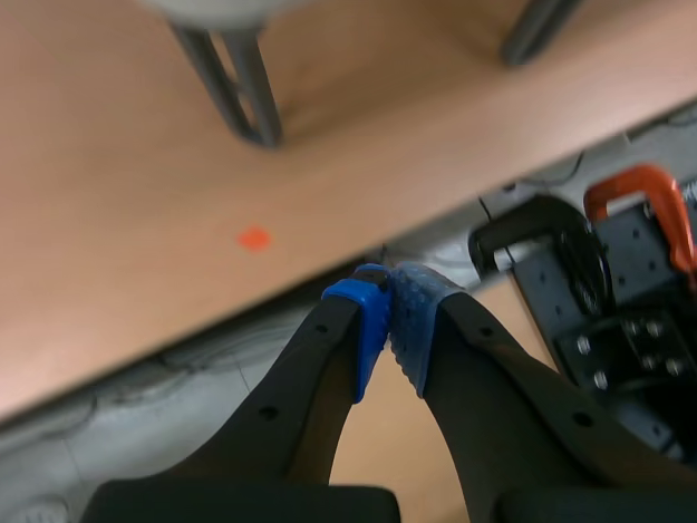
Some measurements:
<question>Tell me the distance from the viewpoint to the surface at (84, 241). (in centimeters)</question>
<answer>38.2</answer>
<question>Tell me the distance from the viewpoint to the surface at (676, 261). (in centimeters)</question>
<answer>36.3</answer>
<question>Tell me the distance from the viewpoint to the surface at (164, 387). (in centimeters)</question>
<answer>73.8</answer>
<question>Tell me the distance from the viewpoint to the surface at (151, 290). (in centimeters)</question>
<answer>38.0</answer>
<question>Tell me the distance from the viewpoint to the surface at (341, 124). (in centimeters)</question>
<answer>39.8</answer>
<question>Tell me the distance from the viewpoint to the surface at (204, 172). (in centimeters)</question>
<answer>39.1</answer>
